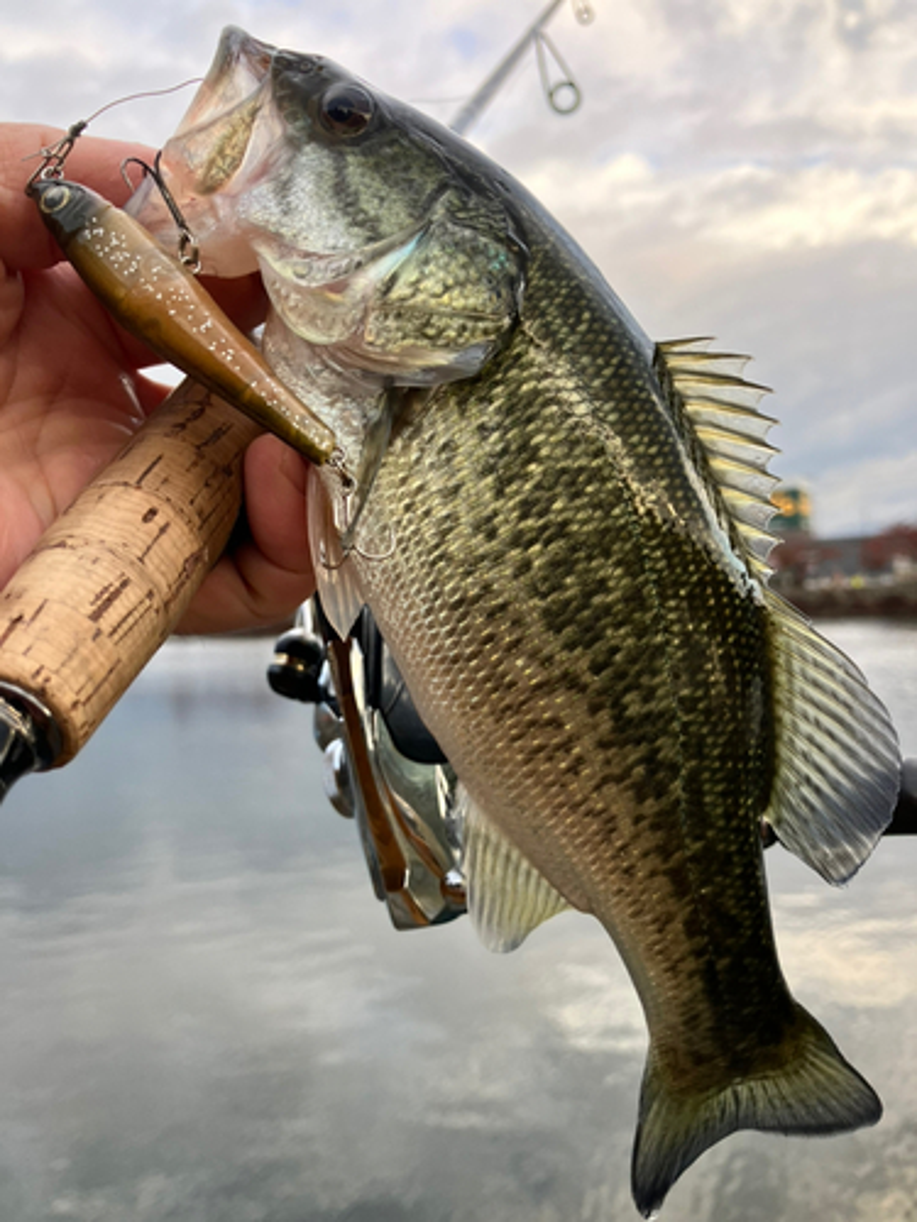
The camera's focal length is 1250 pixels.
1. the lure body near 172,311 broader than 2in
No.
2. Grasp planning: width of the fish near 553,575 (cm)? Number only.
10.2
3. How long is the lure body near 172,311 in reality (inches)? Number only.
3.4
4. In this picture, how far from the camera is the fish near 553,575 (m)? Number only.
0.293
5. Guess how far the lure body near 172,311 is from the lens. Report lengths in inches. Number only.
10.4
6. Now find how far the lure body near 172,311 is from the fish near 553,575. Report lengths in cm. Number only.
10.4
